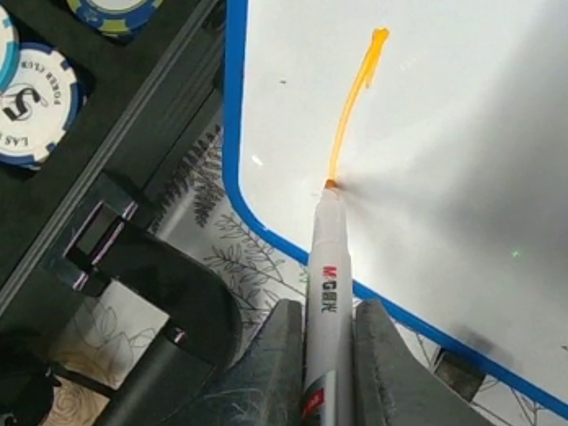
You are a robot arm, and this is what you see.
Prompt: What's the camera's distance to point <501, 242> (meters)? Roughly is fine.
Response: 0.17 m.

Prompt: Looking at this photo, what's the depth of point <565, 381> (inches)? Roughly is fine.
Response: 7 in.

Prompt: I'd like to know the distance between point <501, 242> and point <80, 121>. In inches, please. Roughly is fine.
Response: 5 in.

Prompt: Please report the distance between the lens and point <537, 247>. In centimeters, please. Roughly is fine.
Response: 16 cm.

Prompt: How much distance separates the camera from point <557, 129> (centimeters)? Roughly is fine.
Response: 14 cm.

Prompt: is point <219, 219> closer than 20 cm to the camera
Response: No.

